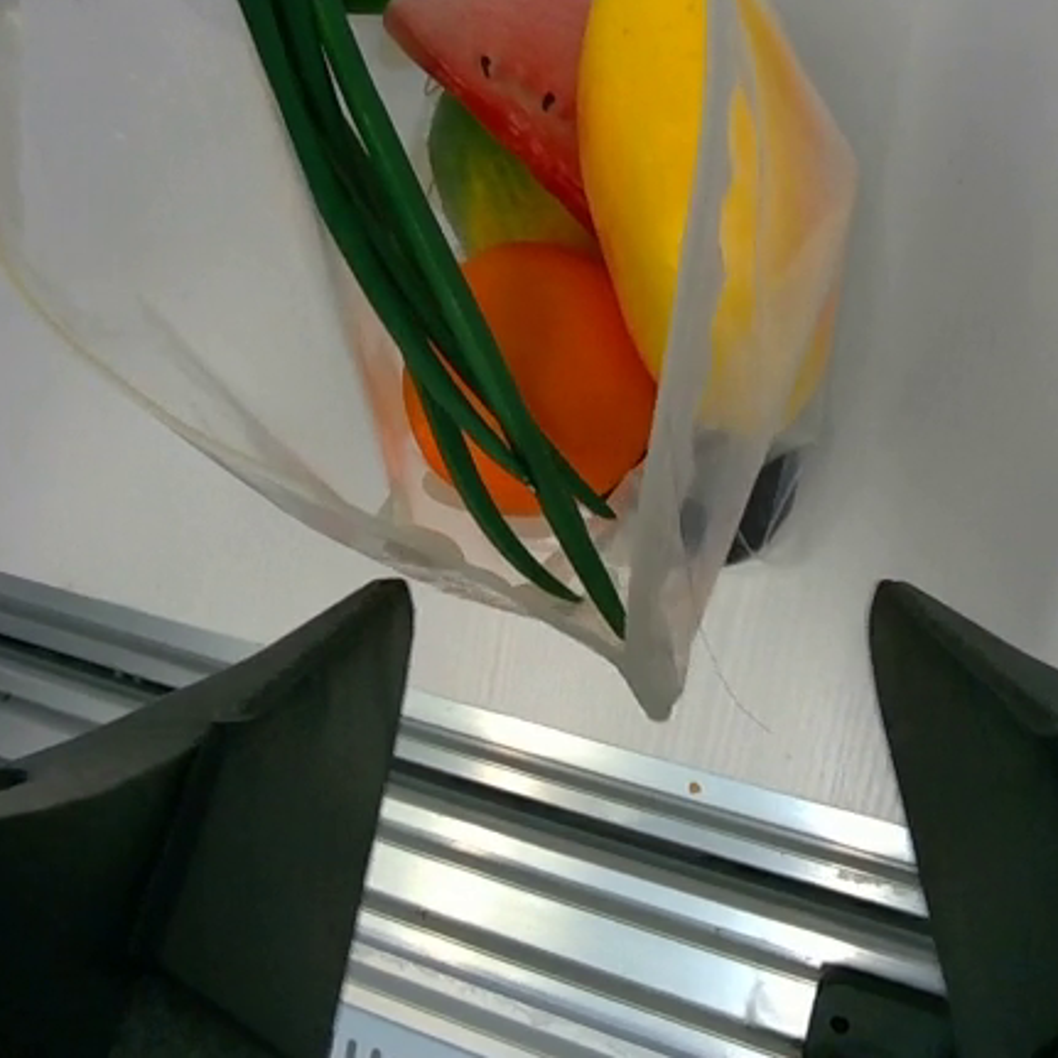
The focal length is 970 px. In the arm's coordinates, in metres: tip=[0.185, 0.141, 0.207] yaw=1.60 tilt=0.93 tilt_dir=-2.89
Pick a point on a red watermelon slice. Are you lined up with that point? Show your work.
Red watermelon slice: pixel (499, 38)
Where the gripper would land, going straight down: (806, 549)
Offset right in the picture ≈ -0.047 m
Offset up in the picture ≈ 0.121 m
Picture right, in the arm's axes = (cos(yaw), sin(yaw)) = (cos(1.60), sin(1.60)) = (-0.029, 1.000)
Picture up, in the arm's axes = (-sin(yaw), cos(yaw)) = (-1.000, -0.029)
Move = offset right · picture right + offset up · picture up = -0.047 · (-0.029, 1.000) + 0.121 · (-1.000, -0.029) = (-0.120, -0.051) m
Goal = tip + move = (0.185, 0.141) + (-0.120, -0.051) = (0.065, 0.090) m
Length of the move = √((-0.120)² + (-0.051)²) = 0.130 m
Lined up (within 0.02 m)? 0.130 ≥ 0.02, so no
